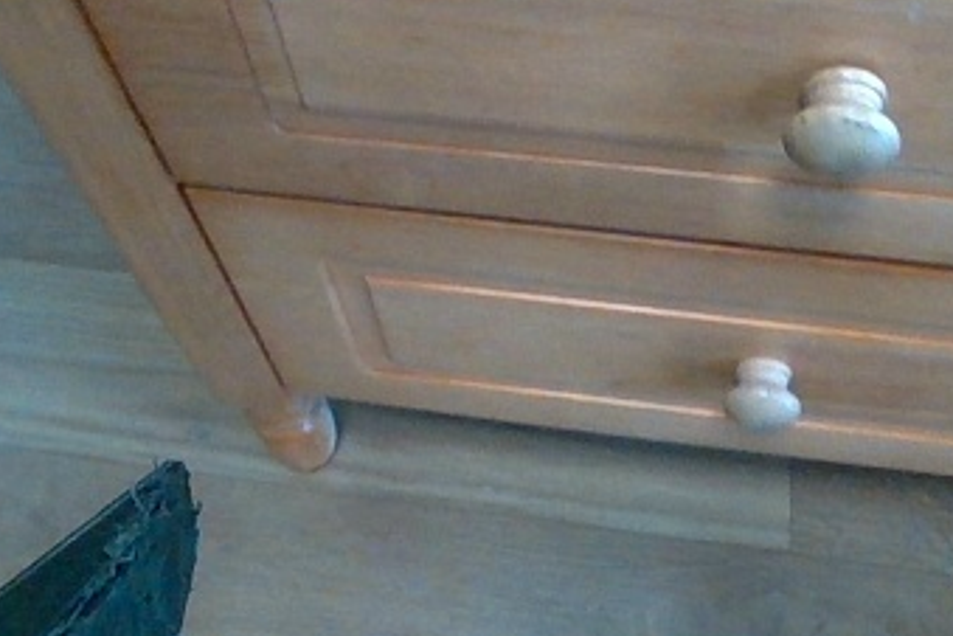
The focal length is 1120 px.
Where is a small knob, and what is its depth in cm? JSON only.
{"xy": [763, 392], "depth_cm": 35.8}
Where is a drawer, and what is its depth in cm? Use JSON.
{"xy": [569, 46], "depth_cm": 25.6}
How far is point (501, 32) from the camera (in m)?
0.26
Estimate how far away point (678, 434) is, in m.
0.44
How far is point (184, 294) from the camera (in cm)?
39.6
